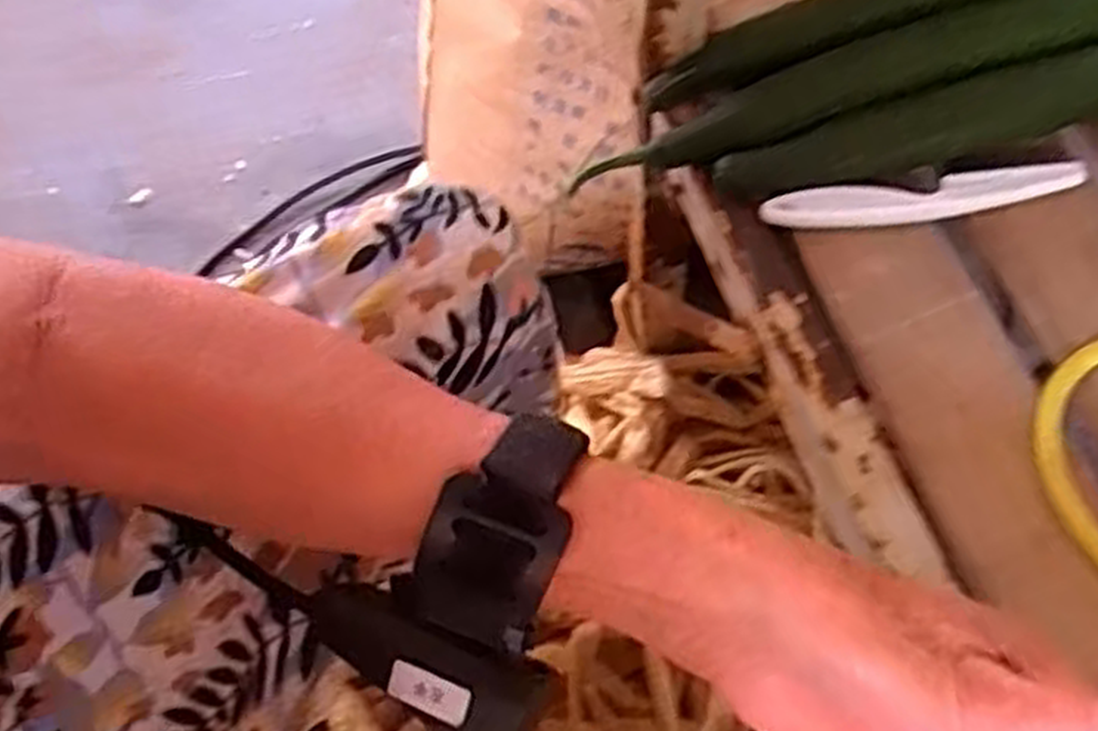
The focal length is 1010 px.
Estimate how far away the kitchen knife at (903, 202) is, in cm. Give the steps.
Edges: (762, 221), (1088, 179)
Physical size across the view ≈ 14.1 cm
Size in the image = √((1088 - 762)² + (221 - 179)²) = 329 px
Depth = focal length × physical size / size in the image = 1010 × 14.1 / 329 = 43.3 cm
